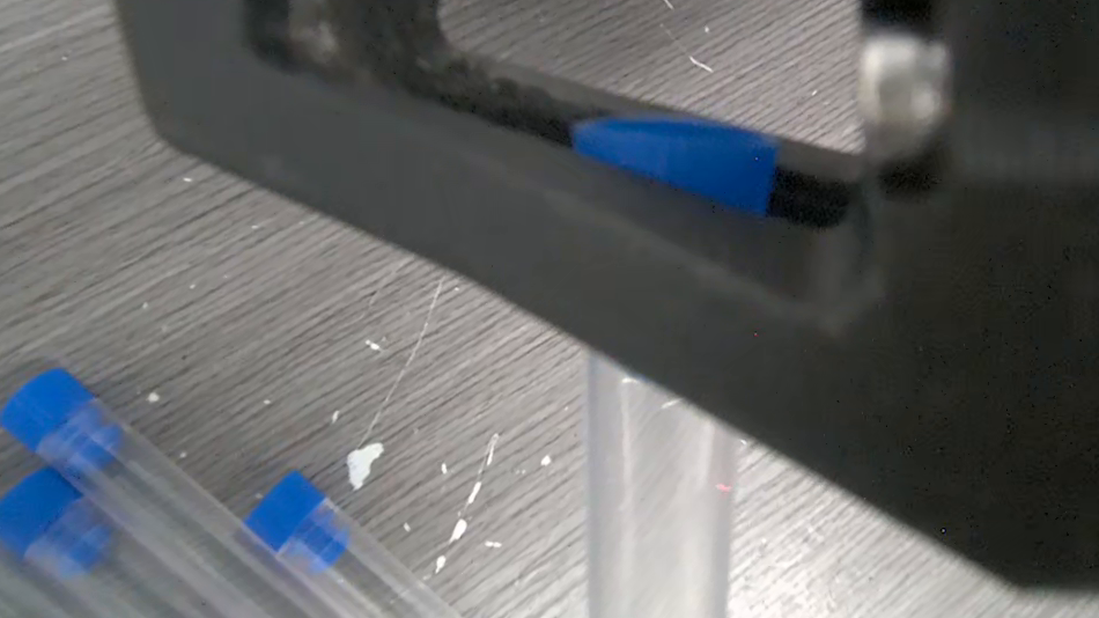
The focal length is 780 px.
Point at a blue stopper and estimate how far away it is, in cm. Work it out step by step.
Pixel: (28, 517)
Endpoints: (10, 488), (89, 567)
Size in pixels = √((89 − 10)² + (567 − 488)²) = 112 px
True size ≈ 2.3 cm
Depth = focal length × true size / size in pixels = 780 × 2.3 / 112 = 16.0 cm
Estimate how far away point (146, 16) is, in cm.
6.1
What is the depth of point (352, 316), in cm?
19.7
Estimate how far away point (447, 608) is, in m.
0.190
